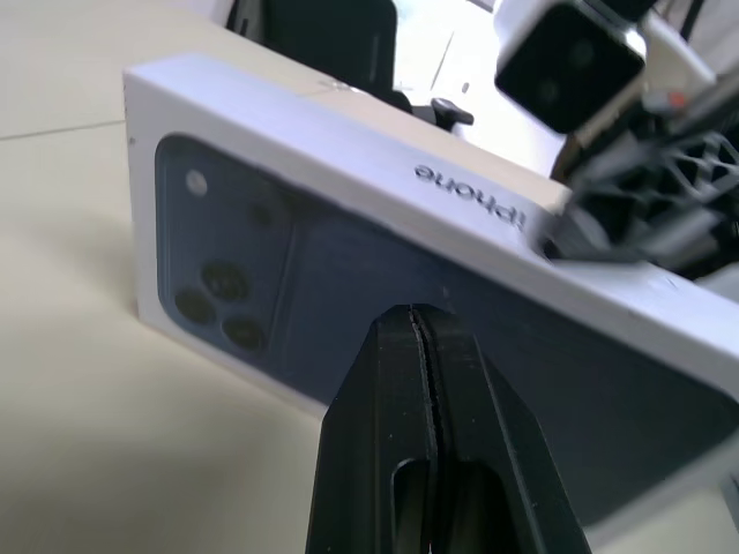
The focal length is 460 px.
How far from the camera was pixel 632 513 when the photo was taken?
0.13m

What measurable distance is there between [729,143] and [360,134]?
0.298ft

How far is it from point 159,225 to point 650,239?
0.446 ft

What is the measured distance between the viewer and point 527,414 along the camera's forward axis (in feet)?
0.21

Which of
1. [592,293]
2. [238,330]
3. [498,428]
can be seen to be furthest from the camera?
[238,330]

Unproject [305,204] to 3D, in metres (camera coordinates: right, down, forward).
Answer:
(-0.017, -0.019, 0.117)

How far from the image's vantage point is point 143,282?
0.16m

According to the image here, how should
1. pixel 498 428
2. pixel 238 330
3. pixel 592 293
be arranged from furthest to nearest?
1. pixel 238 330
2. pixel 592 293
3. pixel 498 428

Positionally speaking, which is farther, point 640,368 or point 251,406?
point 251,406

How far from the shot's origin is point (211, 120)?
4.47 inches

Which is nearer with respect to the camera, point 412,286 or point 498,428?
point 498,428

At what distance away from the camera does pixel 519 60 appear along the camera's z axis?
0.17 meters

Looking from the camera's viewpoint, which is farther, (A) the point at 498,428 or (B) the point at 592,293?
(B) the point at 592,293

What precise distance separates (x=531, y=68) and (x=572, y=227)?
0.318 feet

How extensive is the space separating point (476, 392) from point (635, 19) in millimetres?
159

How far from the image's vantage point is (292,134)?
0.12 m

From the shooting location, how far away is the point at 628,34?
6.11 inches

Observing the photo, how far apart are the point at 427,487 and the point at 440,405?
1.1cm

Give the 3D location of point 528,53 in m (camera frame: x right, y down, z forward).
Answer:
(0.059, -0.084, 0.167)

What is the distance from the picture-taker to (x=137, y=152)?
12.6cm

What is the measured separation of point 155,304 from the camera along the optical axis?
167 millimetres

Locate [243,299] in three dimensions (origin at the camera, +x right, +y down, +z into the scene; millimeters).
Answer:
(-41, 7, 147)

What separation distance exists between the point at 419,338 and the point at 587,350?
0.178 feet
